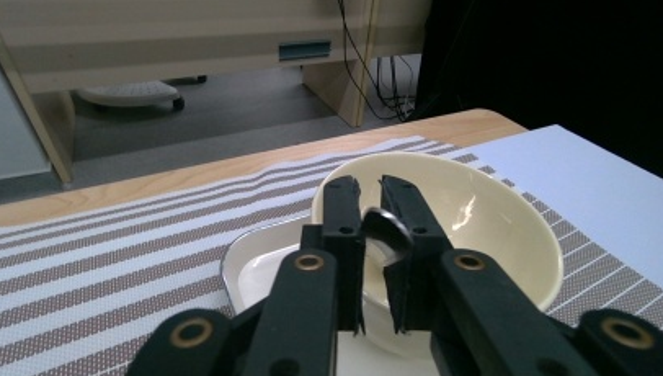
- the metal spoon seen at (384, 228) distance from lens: 8cm
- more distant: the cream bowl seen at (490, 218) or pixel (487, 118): Pixel (487, 118)
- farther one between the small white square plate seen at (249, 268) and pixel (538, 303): The small white square plate seen at (249, 268)
